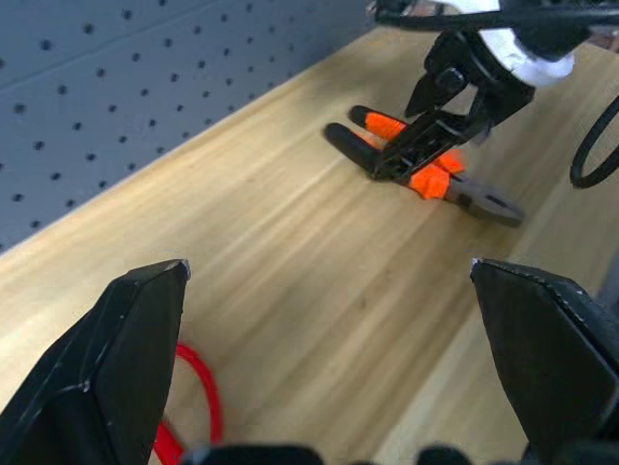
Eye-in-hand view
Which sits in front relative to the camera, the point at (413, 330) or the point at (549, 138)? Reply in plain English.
Closer: the point at (413, 330)

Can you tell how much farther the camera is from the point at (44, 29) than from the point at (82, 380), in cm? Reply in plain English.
The point at (44, 29) is 14.1 cm farther back.

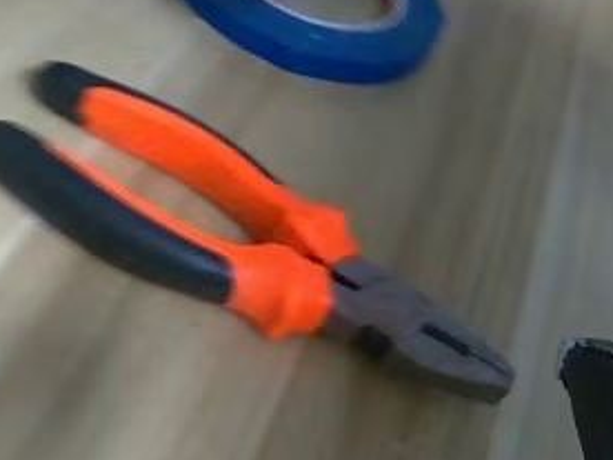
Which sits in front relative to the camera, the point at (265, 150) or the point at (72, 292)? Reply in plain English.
Closer: the point at (72, 292)

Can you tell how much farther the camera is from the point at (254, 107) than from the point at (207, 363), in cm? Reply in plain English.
The point at (254, 107) is 6.9 cm farther back.

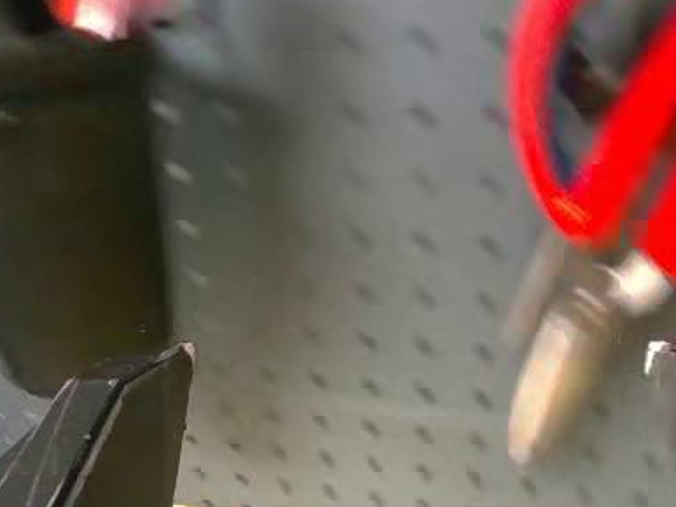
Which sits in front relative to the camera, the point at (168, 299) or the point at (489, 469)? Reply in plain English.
Closer: the point at (168, 299)

